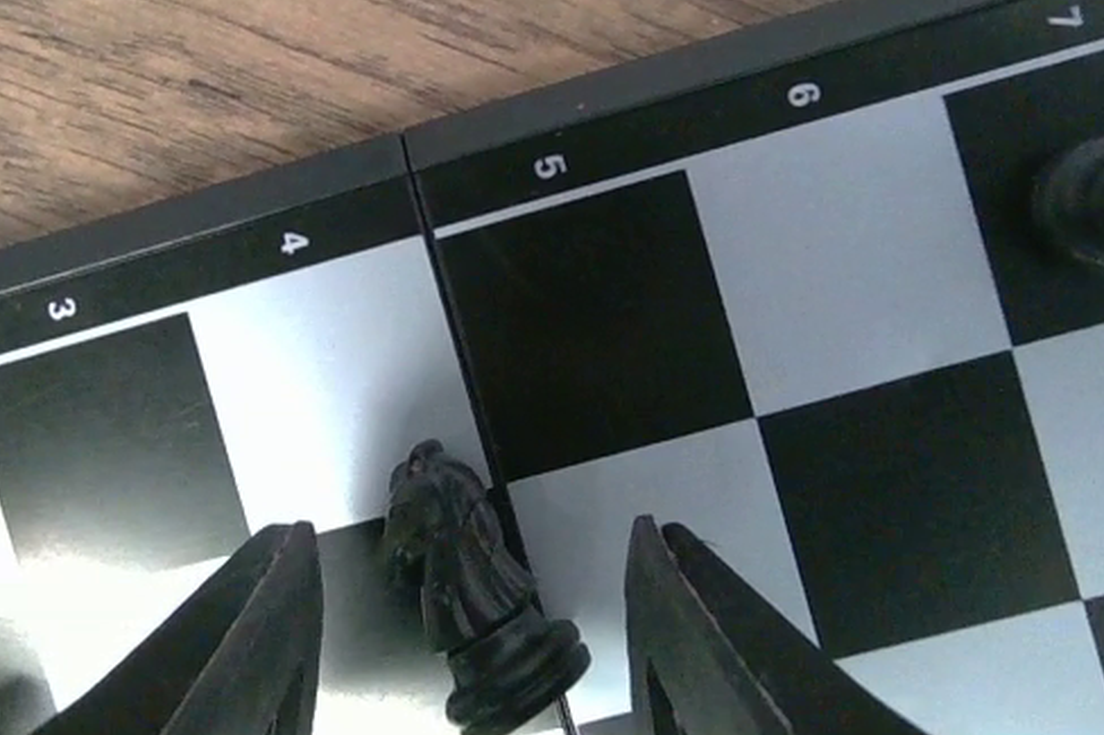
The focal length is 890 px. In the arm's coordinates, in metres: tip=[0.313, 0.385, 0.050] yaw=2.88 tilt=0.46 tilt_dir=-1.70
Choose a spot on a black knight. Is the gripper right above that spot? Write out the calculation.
Black knight: pixel (473, 586)
Where the gripper would land: (475, 558)
Error right in the picture ≈ 0.001 m
Error up in the picture ≈ -0.004 m
Picture right, in the arm's axes = (cos(yaw), sin(yaw)) = (cos(2.88), sin(2.88)) = (-0.966, 0.259)
Picture up, in the arm's axes = (-sin(yaw), cos(yaw)) = (-0.259, -0.966)
Move = error right · picture right + error up · picture up = 0.001 · (-0.966, 0.259) + (-0.004) · (-0.259, -0.966) = (0.000, 0.004) m
Goal = tip + move = (0.313, 0.385) + (0.000, 0.004) = (0.313, 0.389) m
Distance to move = √(0.000² + 0.004²) = 0.004 m
Lined up (within 0.02 m)? 0.004 < 0.02, so yes
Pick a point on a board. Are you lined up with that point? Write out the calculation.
Board: pixel (598, 315)
Where the gripper would land: (475, 558)
Error right in the picture ≈ 0.016 m
Error up in the picture ≈ 0.027 m
Picture right, in the arm's axes = (cos(yaw), sin(yaw)) = (cos(2.88), sin(2.88)) = (-0.966, 0.259)
Picture up, in the arm's axes = (-sin(yaw), cos(yaw)) = (-0.259, -0.966)
Move = error right · picture right + error up · picture up = 0.016 · (-0.966, 0.259) + 0.027 · (-0.259, -0.966) = (-0.022, -0.022) m
Goal = tip + move = (0.313, 0.385) + (-0.022, -0.022) = (0.291, 0.363) m
Distance to move = √((-0.022)² + (-0.022)²) = 0.031 m
Lined up (within 0.02 m)? 0.031 ≥ 0.02, so no
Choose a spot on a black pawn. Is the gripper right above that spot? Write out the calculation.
Black pawn: pixel (1096, 202)
Where the gripper would land: (475, 558)
Error right in the picture ≈ 0.071 m
Error up in the picture ≈ 0.041 m
Picture right, in the arm's axes = (cos(yaw), sin(yaw)) = (cos(2.88), sin(2.88)) = (-0.966, 0.259)
Picture up, in the arm's axes = (-sin(yaw), cos(yaw)) = (-0.259, -0.966)
Move = error right · picture right + error up · picture up = 0.071 · (-0.966, 0.259) + 0.041 · (-0.259, -0.966) = (-0.079, -0.021) m
Goal = tip + move = (0.313, 0.385) + (-0.079, -0.021) = (0.234, 0.364) m
Distance to move = √((-0.079)² + (-0.021)²) = 0.082 m
Lined up (within 0.02 m)? 0.082 ≥ 0.02, so no
